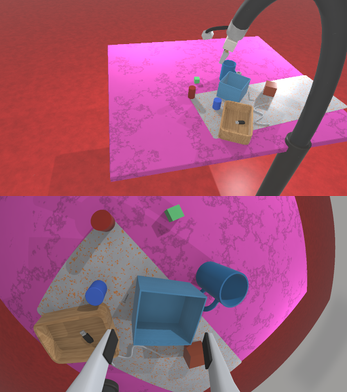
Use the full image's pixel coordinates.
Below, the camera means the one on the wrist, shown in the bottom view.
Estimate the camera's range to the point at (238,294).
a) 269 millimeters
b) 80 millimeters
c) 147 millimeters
a
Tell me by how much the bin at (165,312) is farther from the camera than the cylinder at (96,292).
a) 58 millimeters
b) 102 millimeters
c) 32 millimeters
b
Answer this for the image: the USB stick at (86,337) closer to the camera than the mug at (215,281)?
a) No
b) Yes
a
